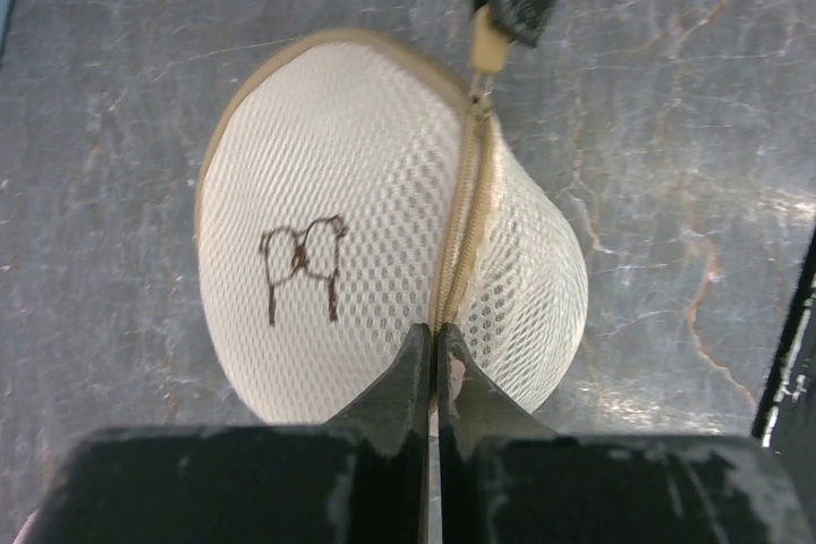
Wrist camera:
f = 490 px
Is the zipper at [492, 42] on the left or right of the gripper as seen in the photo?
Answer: I'd say right.
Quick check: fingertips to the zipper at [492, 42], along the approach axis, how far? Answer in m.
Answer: It's 0.045 metres.
